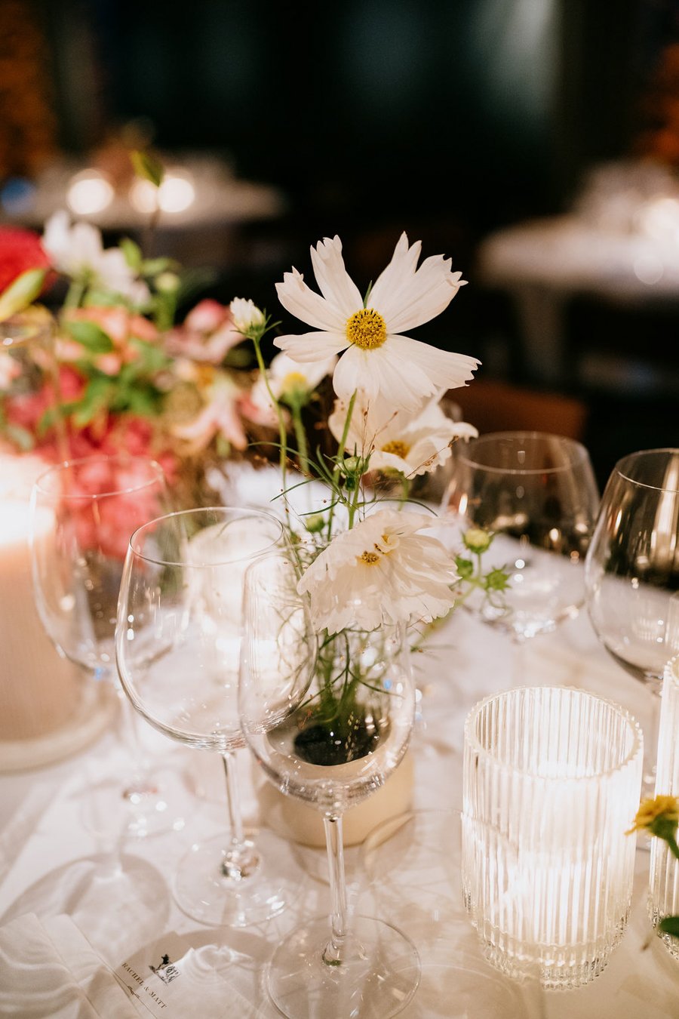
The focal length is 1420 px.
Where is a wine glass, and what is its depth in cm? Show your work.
Pixel: (201, 687)
Edges: (177, 512), (235, 925)
Size in pixels = √((235 - 177)² + (925 - 512)²) = 417 px
Actual size ≈ 20.1 cm
Distance from the camera = focal length · actual size / size in pixels = 1420 · 20.1 / 417 = 68.4 cm
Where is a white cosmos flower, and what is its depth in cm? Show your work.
Pixel: (376, 325)
Edges: (284, 278), (471, 372)
Size in pixels = √((471 - 284)² + (372 - 278)²) = 209 px
Actual size ≈ 8.3 cm
Distance from the camera = focal length · actual size / size in pixels = 1420 · 8.3 / 209 = 56.4 cm
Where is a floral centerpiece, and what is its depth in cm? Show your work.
Pixel: (350, 512)
Edges: (338, 238), (350, 760)
Size in pixels = √((350 - 338)² + (760 - 238)²) = 522 px
Actual size ≈ 20.9 cm
Distance from the camera = focal length · actual size / size in pixels = 1420 · 20.9 / 522 = 56.9 cm
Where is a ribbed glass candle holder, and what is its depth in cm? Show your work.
Pixel: (551, 829)
Edges: (548, 986), (551, 689)
Size in pixels = √((551 - 548)² + (986 - 689)²) = 297 px
Actual size ≈ 12.4 cm
Distance from the camera = focal length · actual size / size in pixels = 1420 · 12.4 / 297 = 59.3 cm
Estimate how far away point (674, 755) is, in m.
0.607
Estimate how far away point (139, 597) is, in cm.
64.8
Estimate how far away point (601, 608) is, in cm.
70.3
